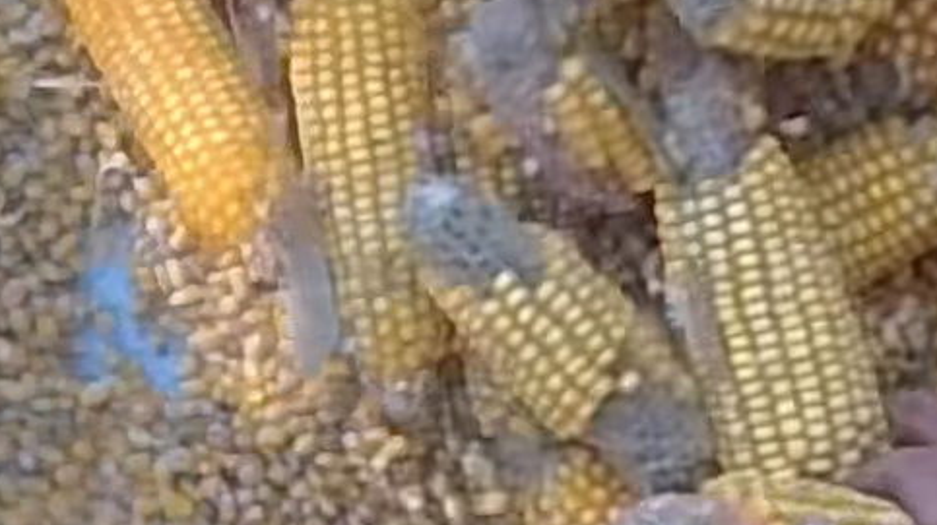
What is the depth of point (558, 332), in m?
0.43
